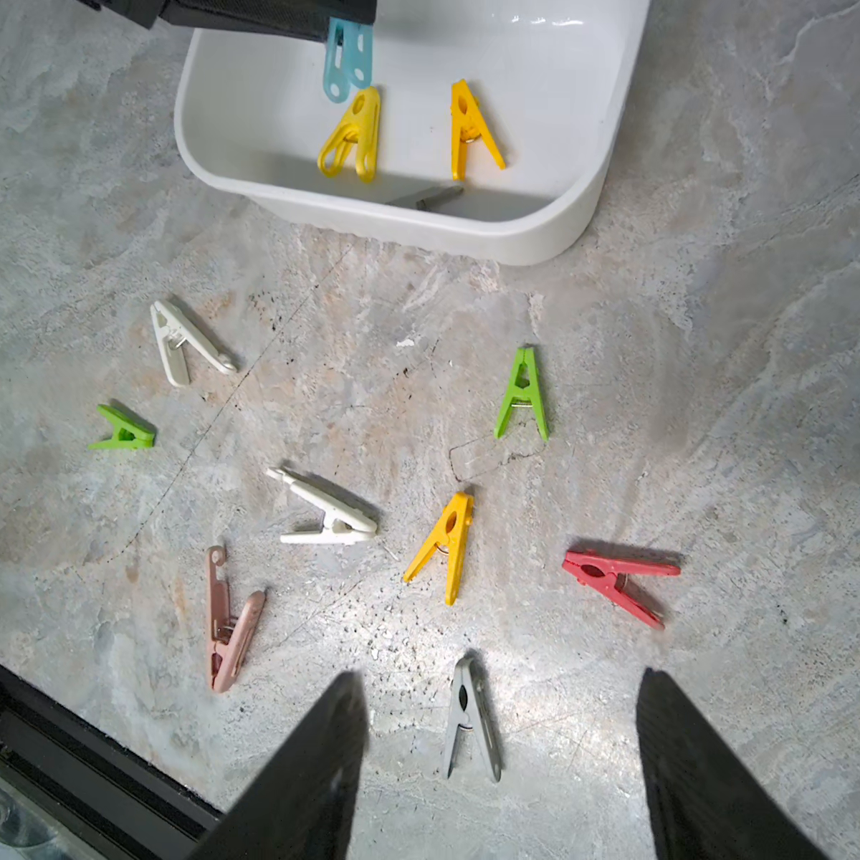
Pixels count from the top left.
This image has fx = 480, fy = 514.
Question: Were the wrist camera rolled upside down about its lens axis, would the red clothespin at (600, 571) show up to the right or left of the grey clothespin at (466, 694)?
A. left B. right
Answer: A.

Question: If the wrist turned the camera toward the red clothespin at (600, 571), would it be turning right or left?
A. left B. right
Answer: B.

